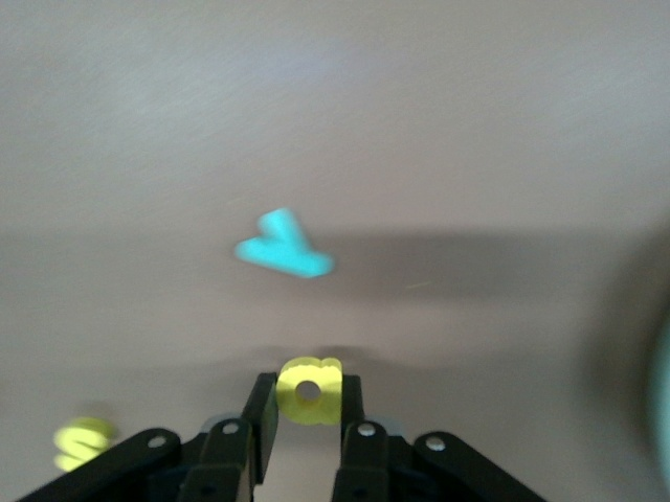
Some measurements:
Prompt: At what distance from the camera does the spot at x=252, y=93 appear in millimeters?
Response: 165

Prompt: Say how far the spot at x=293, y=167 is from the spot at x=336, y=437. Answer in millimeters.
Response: 128

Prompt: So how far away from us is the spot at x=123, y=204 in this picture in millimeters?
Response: 173

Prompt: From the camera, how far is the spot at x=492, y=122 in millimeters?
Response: 167

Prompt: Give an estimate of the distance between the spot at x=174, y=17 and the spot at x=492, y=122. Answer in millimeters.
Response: 135

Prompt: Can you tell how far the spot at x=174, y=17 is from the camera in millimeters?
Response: 160

